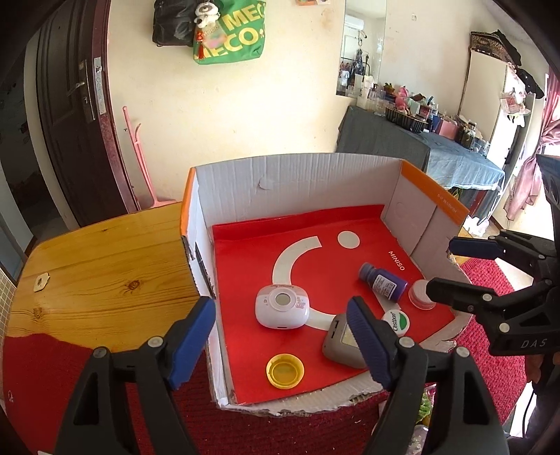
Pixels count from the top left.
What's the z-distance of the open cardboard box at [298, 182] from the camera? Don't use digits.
twenty-five centimetres
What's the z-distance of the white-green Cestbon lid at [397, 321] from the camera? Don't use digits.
eighteen centimetres
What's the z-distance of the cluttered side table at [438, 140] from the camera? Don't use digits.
eighty centimetres
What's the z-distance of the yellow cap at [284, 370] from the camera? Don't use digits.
sixteen centimetres
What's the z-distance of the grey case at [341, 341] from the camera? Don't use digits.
sixteen centimetres
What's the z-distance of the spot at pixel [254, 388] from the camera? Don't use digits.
fifteen centimetres
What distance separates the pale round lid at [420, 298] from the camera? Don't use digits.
twenty centimetres
